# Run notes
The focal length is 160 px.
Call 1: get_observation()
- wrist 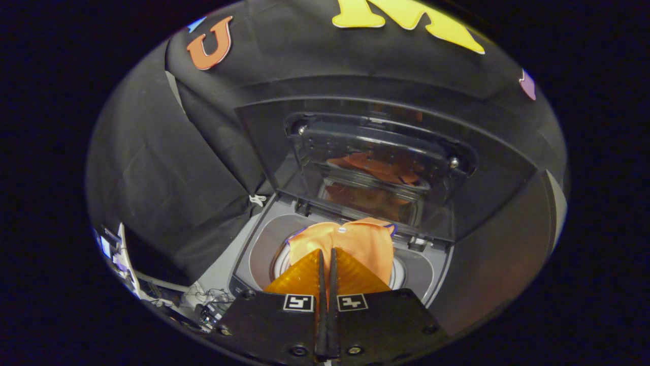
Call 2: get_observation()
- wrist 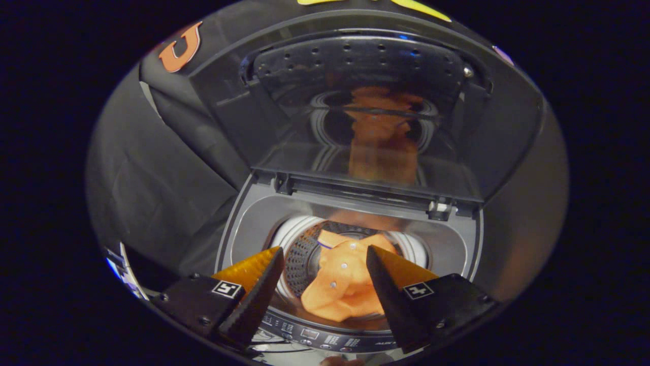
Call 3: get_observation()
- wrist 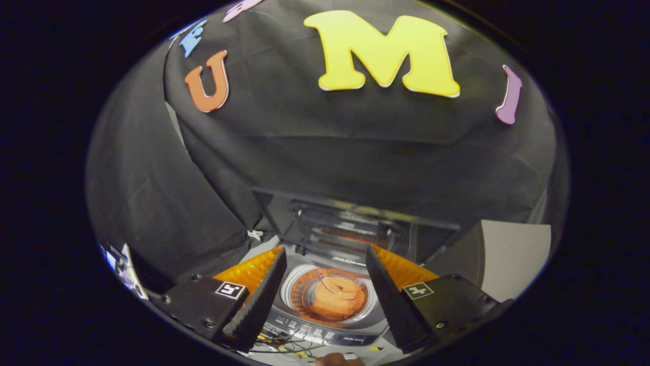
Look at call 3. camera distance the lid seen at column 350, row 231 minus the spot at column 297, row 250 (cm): -13.1
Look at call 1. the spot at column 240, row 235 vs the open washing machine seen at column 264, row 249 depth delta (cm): 93.4
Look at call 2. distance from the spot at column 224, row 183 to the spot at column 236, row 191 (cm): 13.6
